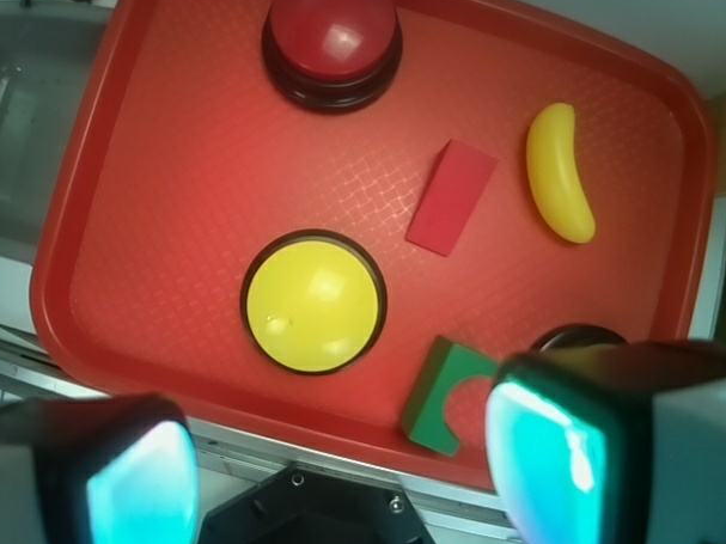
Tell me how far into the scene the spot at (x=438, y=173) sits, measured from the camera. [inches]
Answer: 8.9 inches, roughly.
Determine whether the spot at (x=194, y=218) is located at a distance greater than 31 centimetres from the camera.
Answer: no
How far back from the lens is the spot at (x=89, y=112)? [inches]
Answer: Depth: 8.5 inches.
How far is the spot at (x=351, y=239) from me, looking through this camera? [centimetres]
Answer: Its depth is about 23.5 centimetres.
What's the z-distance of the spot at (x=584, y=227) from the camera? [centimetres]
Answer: It's 23.5 centimetres away.
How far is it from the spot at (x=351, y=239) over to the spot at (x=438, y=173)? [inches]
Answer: Somewhere around 2.5 inches.
